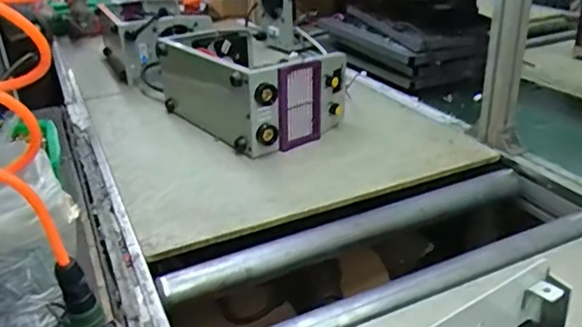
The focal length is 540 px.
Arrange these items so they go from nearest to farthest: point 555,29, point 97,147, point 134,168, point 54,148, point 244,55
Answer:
point 54,148 < point 134,168 < point 97,147 < point 244,55 < point 555,29

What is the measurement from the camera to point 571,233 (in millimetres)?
724

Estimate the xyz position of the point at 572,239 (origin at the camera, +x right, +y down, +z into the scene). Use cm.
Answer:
(36.7, 9.9, 70.7)

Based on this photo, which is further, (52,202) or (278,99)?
(278,99)

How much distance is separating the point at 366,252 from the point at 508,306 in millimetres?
626

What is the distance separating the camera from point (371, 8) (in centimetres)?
164.9

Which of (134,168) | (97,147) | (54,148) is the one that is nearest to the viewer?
(54,148)

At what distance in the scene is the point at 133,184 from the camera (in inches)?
34.31

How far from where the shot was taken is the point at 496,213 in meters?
0.923

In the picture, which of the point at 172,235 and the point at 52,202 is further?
the point at 172,235

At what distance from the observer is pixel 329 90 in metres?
1.002

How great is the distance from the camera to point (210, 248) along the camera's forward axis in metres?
0.736

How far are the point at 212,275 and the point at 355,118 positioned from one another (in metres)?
0.474

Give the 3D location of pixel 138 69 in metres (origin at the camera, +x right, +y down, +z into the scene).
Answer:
(-0.378, -0.234, 1.342)

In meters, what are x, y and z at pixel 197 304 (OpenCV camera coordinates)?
(-0.124, 0.187, 0.716)

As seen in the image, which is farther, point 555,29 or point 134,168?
point 555,29

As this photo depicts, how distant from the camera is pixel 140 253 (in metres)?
0.715

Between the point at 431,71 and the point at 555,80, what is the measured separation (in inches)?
11.15

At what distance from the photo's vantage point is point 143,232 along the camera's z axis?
75.5 cm

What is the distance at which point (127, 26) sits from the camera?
130.5 cm

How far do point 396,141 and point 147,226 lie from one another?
18.61 inches

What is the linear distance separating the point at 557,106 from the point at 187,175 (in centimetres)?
81.8

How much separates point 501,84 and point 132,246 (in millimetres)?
633
